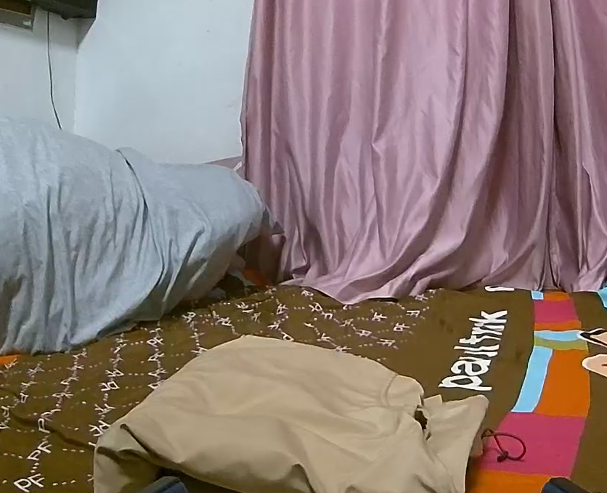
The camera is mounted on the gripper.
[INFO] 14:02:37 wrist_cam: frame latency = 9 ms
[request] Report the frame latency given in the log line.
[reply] The frame latency in the log line is 9 ms.
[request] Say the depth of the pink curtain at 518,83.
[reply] I'd say 1.32 meters.
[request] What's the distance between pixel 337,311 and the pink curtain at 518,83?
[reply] Estimated: 0.79 meters.
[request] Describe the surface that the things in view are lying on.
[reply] They are lying on what looks like a bed covered with a brown patterned sheet that has colourful blocks on one side.
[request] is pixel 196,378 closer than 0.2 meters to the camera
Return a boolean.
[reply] False
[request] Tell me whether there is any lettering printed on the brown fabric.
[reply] Yes, there is white lettering printed on the brown fabric.
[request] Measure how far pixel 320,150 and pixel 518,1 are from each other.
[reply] ~0.70 meters
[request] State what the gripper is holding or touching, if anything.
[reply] The gripper doesn't appear to be holding anything; its tips are open near the beige garment.
